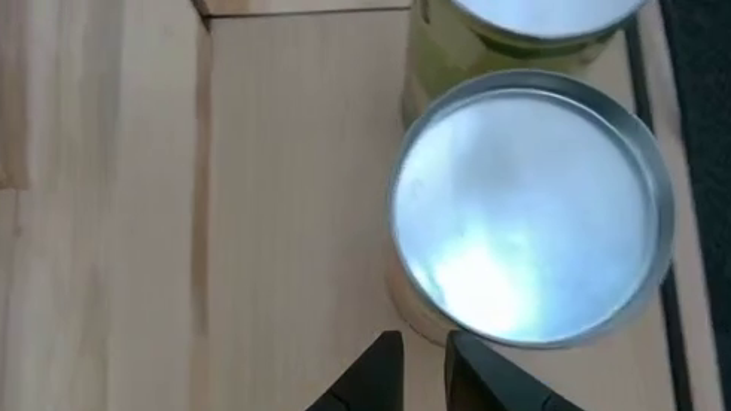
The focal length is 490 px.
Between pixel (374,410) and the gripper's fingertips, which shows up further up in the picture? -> In the picture, the gripper's fingertips appear further up.
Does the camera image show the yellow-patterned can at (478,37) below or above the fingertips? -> The yellow-patterned can at (478,37) appears above the fingertips in the camera image.
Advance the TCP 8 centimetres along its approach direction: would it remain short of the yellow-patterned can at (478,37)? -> no
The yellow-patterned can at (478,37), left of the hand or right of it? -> Right for the yellow-patterned can at (478,37).
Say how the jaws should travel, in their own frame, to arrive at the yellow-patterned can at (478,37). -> You'd move 1.6 centimetres to the right, 6.9 centimetres up and 4.9 centimetres forward.
